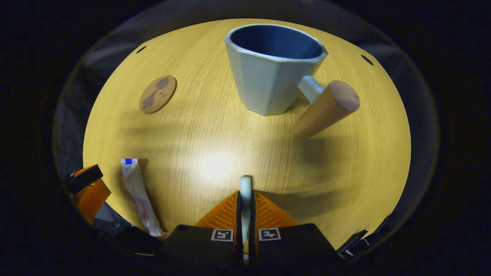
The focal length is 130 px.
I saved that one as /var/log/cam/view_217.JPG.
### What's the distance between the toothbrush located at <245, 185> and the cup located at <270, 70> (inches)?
4.7

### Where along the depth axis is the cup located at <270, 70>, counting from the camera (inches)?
2.6

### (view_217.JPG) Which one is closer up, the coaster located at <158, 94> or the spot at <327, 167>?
spot at <327, 167>

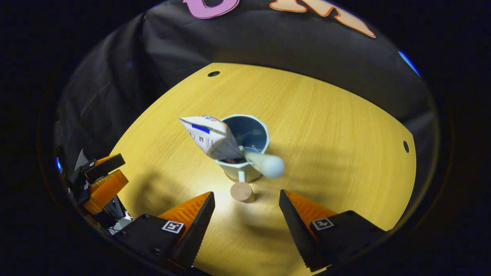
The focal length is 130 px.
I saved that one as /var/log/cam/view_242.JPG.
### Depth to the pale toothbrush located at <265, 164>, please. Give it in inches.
2.5

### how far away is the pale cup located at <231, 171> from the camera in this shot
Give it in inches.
5.5

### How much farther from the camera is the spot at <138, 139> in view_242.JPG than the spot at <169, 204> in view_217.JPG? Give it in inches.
6.7

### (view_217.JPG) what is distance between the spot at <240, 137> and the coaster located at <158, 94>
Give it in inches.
6.2

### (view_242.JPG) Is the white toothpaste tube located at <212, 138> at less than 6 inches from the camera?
yes

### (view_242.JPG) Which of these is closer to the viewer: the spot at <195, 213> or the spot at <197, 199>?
spot at <195, 213>

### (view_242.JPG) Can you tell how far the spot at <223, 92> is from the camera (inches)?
14.5

